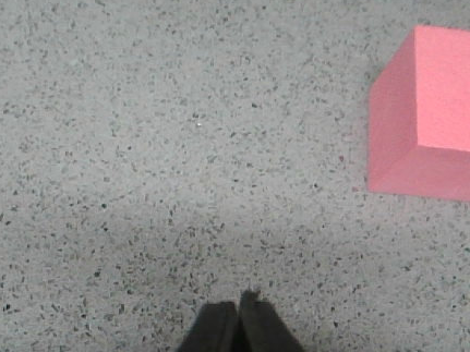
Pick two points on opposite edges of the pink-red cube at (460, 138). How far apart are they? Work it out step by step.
Real size ~ 8.0 cm
Edges: (459, 199), (464, 30)
Apparent size = sqrt((464 - 459)**2 + (199 - 30)**2) = 169 px
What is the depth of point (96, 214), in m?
0.25
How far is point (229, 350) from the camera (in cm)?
9.8
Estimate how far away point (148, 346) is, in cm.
23.9
